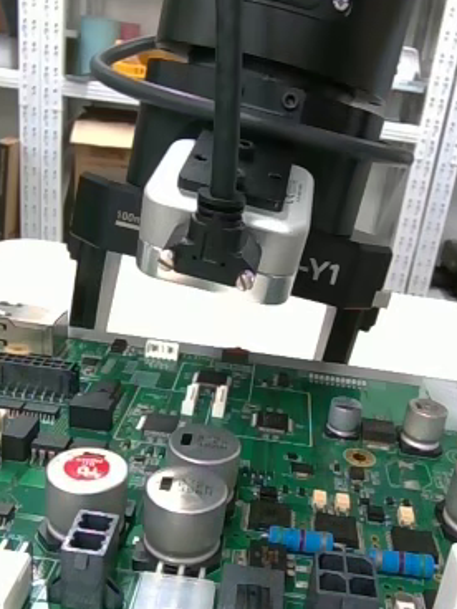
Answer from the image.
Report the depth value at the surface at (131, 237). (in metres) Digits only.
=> 0.23
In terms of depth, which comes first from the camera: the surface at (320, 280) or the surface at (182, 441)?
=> surface at (182, 441)
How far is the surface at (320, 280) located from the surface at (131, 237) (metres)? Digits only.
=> 0.07
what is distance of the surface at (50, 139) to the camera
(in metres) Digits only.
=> 2.29
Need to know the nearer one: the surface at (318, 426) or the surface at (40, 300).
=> surface at (318, 426)
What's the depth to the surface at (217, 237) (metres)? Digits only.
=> 0.15
